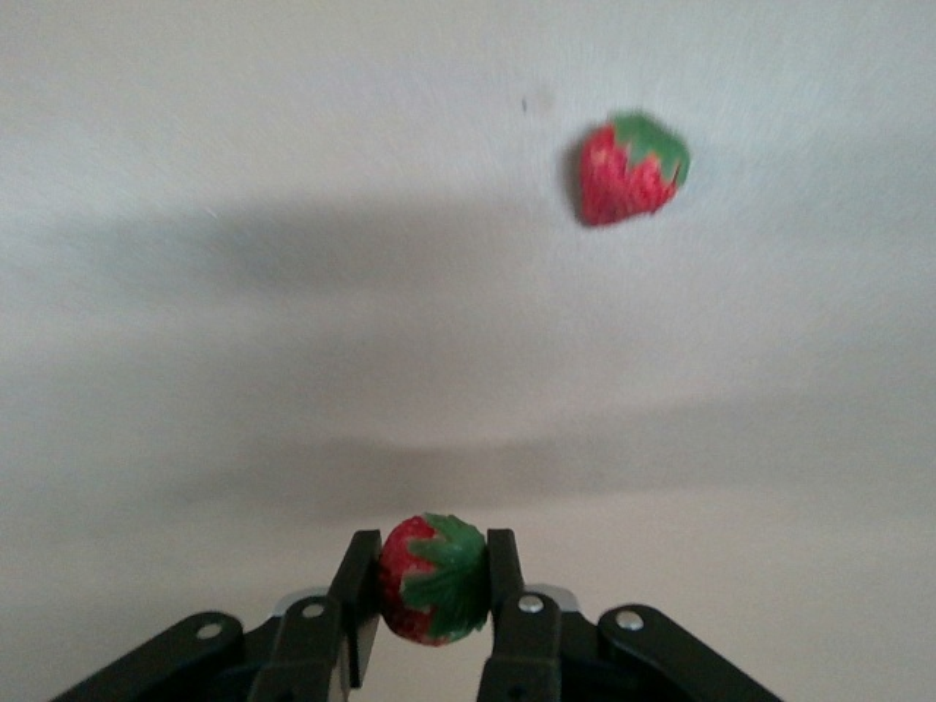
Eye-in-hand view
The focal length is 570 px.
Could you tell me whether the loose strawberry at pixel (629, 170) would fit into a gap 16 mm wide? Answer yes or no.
no
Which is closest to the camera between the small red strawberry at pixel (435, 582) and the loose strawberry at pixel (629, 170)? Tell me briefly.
The small red strawberry is nearer the lens.
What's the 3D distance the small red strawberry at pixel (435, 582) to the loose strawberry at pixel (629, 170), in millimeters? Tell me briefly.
I'd say 126 mm.
